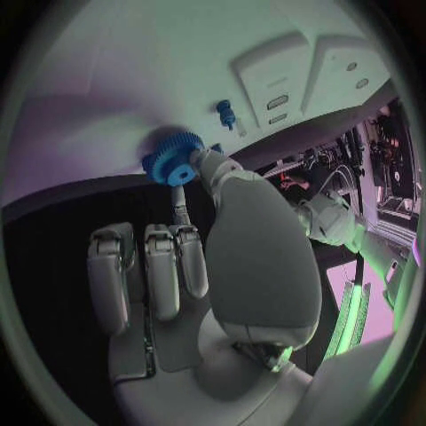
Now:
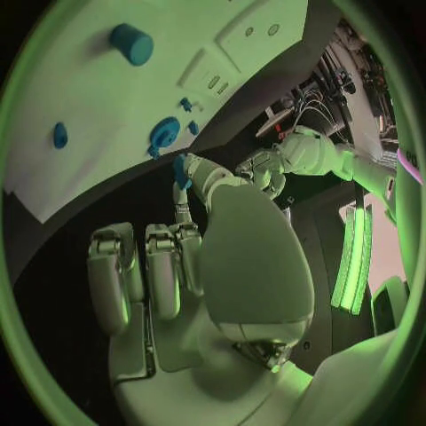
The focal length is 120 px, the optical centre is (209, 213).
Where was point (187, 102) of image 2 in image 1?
[229, 110]
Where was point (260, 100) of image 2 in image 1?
[287, 149]
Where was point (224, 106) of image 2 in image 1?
[258, 143]
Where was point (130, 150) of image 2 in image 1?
[112, 153]
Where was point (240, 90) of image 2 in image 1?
[282, 131]
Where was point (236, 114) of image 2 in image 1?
[260, 155]
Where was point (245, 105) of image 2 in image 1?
[274, 149]
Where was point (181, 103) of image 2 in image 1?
[217, 109]
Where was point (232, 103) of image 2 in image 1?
[267, 142]
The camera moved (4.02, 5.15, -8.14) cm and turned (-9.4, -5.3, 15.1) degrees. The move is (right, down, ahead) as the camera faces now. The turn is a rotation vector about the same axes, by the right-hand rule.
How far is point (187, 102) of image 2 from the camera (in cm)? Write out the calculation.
In image 1: (229, 110)
Lens distortion: too large to triangulate
Depth ≈ 16.0 cm
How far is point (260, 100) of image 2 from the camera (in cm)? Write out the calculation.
In image 1: (287, 149)
Lens distortion: too large to triangulate
Depth ≈ 35.7 cm
